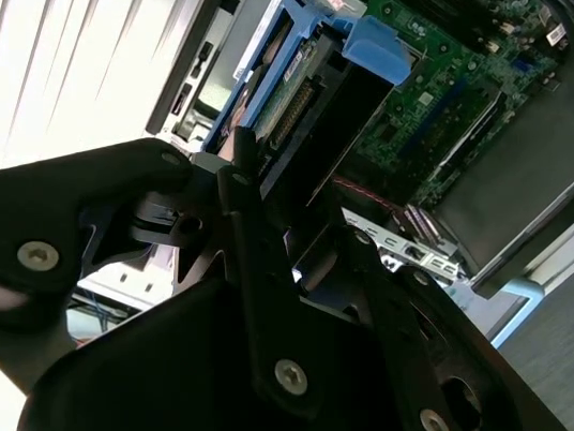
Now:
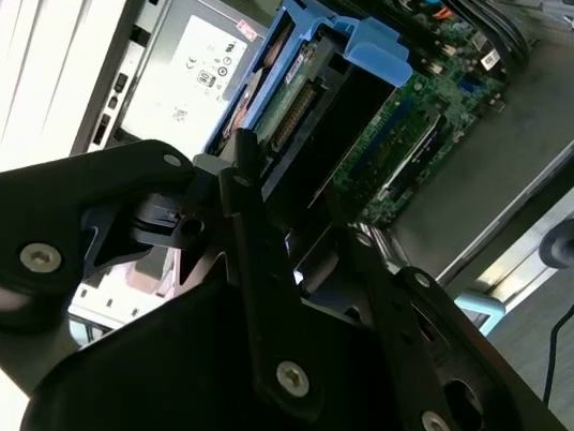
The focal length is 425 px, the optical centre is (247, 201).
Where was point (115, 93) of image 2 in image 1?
[198, 62]
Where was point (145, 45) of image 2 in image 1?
[232, 13]
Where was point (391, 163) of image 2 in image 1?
[447, 141]
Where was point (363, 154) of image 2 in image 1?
[413, 135]
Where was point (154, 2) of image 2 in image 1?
out of view
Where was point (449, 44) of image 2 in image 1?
[507, 22]
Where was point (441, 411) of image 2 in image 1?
on the gripper
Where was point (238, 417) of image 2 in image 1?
on the gripper
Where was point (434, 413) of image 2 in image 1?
on the gripper
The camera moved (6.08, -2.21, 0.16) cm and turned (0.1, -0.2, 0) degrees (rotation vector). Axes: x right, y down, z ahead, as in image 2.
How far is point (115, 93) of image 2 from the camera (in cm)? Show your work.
Match in image 1: (198, 62)
Lens distortion: small
Corrected for the turn = (198, 62) rotated by (-0.1, 0.2, 0) degrees = (200, 63)
Disparity in x = 200 - 115 = 85 px
Pixels from centre = 200 - 247 = -47 px
Depth = (focal length * move right - pixels from centre * move ahead) / disparity = (425 * 6.08 - (-47) * 0.16) / 85 = (2584 - (-7.52)) / 85 = 2591.52 / 85 = 30.5 cm
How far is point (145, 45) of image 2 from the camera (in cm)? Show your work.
Match in image 1: (232, 13)
Lens distortion: small
Corrected for the turn = (232, 13) rotated by (-0.1, 0.2, 0) degrees = (233, 14)
Disparity in x = 233 - 145 = 88 px
Pixels from centre = 233 - 247 = -14 px
Depth = (focal length * move right - pixels from centre * move ahead) / disparity = (425 * 6.08 - (-14) * 0.16) / 88 = (2584 - (-2.24)) / 88 = 2586.24 / 88 = 29.4 cm
